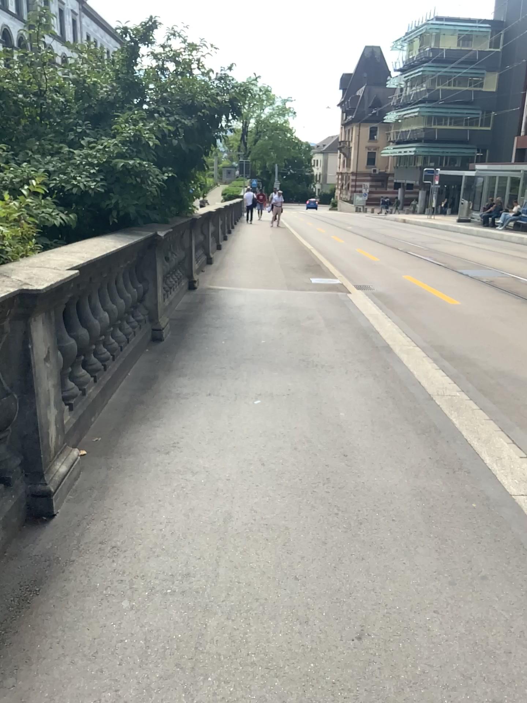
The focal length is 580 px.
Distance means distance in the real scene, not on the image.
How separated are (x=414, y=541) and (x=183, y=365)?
2755mm

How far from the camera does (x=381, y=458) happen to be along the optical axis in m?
3.41

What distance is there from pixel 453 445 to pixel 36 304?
2.60 metres

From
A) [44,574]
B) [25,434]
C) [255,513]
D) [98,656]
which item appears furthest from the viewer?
[255,513]

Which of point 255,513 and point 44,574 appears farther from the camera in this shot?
point 255,513

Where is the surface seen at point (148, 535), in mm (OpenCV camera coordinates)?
(-494, 829, 2525)

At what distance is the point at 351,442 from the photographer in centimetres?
359

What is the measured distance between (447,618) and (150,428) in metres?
2.11

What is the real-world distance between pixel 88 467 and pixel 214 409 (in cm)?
113

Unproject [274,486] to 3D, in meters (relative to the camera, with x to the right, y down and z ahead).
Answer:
(0.06, 0.74, 3.02)

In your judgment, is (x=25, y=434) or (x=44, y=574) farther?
(x=25, y=434)

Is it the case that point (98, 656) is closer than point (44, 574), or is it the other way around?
point (98, 656)

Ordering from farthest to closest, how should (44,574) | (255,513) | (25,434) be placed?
(255,513) → (25,434) → (44,574)

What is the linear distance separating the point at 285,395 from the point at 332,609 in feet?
7.32

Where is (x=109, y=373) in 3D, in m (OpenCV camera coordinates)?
(-1.02, 0.20, 3.91)

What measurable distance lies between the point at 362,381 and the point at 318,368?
0.43 meters

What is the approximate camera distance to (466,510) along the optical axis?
2.86m

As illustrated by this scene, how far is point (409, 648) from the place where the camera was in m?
1.96

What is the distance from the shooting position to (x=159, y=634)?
1965mm

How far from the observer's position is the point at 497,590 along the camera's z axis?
2.27m

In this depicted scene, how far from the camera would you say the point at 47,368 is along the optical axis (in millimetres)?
2598

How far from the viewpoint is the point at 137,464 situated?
317 cm

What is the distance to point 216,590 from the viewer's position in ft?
7.20
